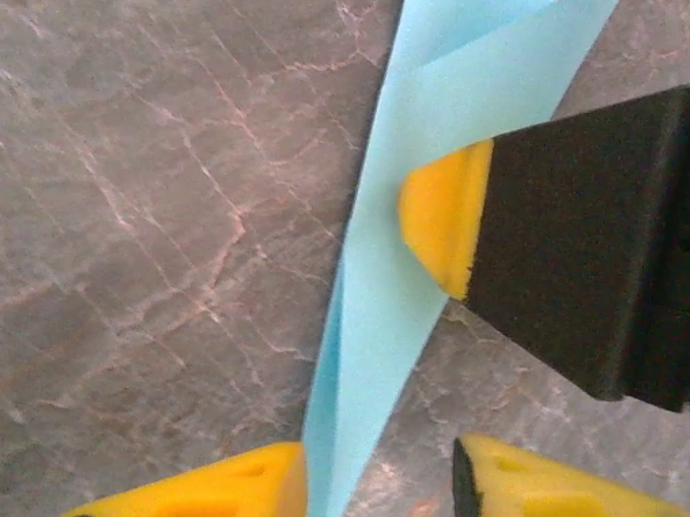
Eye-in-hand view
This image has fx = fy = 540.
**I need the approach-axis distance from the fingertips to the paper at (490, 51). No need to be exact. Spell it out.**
one hundred twelve millimetres

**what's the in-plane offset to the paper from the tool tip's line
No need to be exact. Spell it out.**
thirty-five millimetres right, then sixty millimetres up

